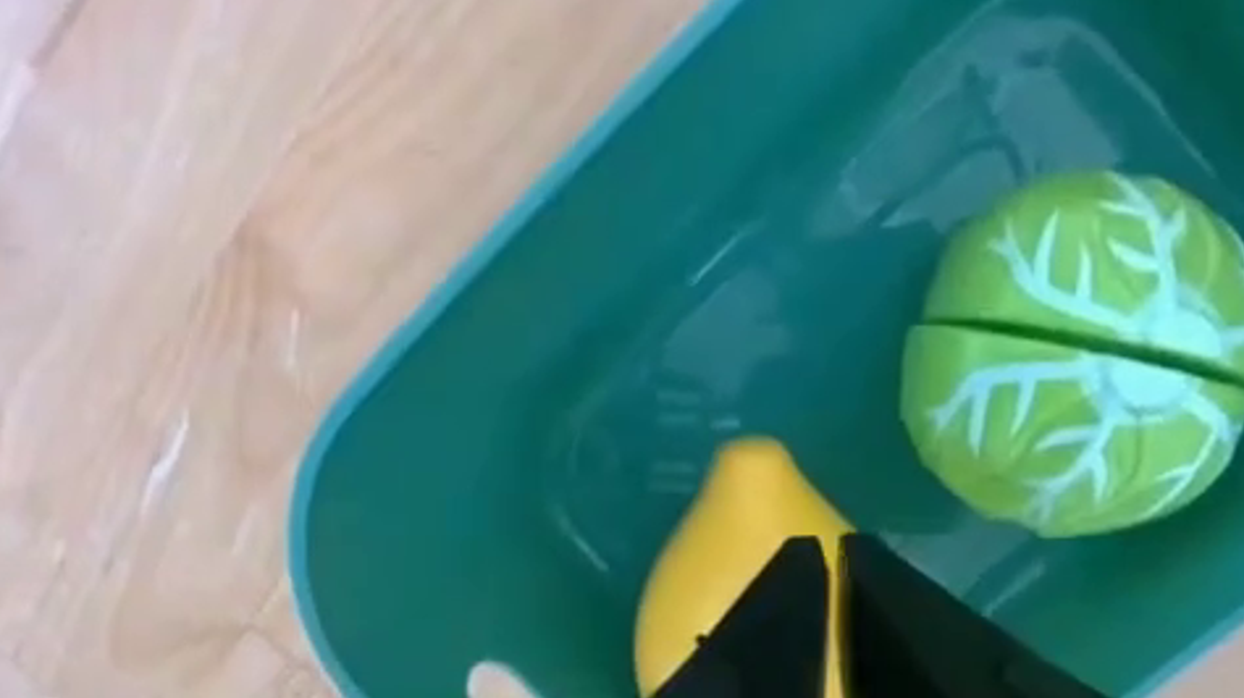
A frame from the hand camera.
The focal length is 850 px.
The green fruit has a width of 4.4 centimetres.
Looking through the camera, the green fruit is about 10.6 centimetres away.
